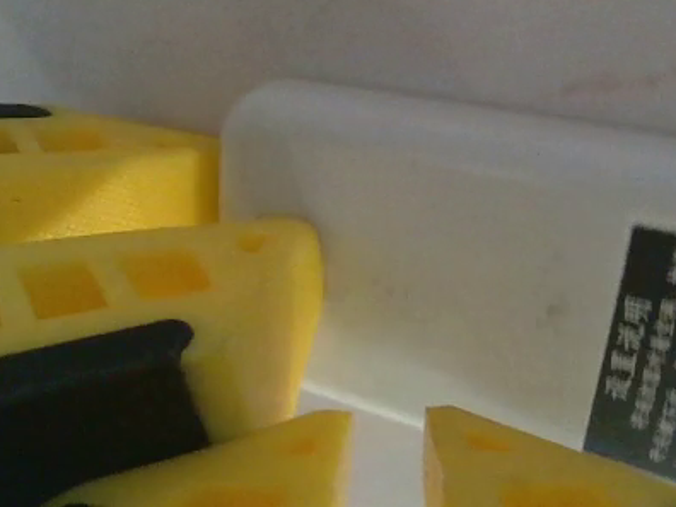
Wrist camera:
> What's the distance to the spot at column 454, row 386 from the camera position? (Unit: cm) Roughly is fine.
10
> Could you estimate how far the black label at column 675, row 350 is from the camera? (Unit: cm) Roughly is fine.
9
> Does the camera see the spot at column 122, row 400 from a shorter distance than the spot at column 396, row 313? True or false?
true
> Can you tell how far the spot at column 615, row 77 is from the camera? (Unit: cm) Roughly is fine.
9
> The spot at column 210, row 436 nearer to the lens than the spot at column 186, row 79? True or false?
true
> what's the real distance the spot at column 615, row 77 to the spot at column 210, row 436
(Unit: cm) Roughly is fine.
7
